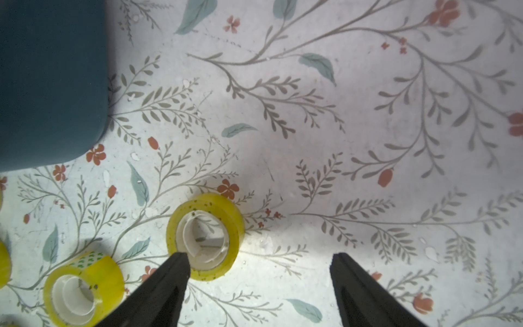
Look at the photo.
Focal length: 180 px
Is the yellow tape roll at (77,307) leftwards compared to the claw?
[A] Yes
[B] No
A
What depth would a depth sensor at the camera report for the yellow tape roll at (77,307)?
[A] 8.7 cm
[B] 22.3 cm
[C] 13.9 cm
C
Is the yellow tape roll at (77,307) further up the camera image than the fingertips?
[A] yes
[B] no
B
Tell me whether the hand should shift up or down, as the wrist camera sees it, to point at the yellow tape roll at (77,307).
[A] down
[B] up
A
